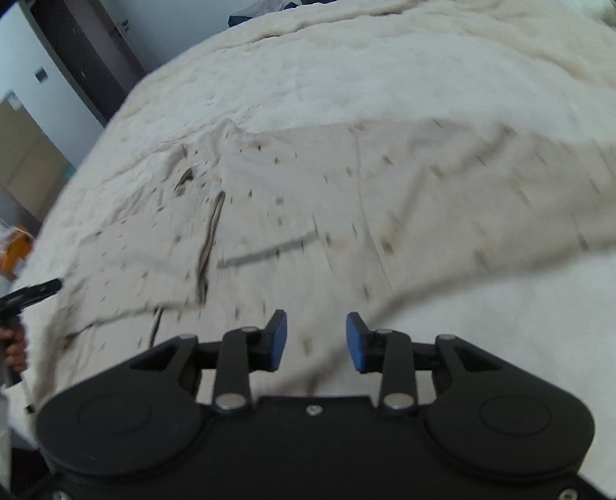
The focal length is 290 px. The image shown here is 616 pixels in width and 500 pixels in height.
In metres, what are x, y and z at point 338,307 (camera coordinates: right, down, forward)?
(0.019, 0.044, 0.238)

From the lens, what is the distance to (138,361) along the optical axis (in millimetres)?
70

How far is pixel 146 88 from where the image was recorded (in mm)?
940

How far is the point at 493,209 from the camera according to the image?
0.23m

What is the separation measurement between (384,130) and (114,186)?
1.868 feet

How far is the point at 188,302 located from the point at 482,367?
285 millimetres

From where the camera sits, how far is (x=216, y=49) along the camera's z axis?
0.86 metres

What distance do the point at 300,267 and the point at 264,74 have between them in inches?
21.02

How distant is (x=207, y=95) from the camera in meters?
0.60

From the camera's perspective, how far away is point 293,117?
414 millimetres

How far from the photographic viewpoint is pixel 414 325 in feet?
0.69

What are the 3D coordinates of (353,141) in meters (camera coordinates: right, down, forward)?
(0.045, -0.137, 0.325)

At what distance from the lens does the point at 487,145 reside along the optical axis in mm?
259

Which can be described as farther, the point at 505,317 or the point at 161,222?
the point at 161,222

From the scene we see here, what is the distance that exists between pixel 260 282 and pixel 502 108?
38.2 cm

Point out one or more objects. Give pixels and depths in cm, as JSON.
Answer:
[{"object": "garment", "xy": [346, 200], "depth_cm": 28.6}]

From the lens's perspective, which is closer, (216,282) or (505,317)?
(505,317)
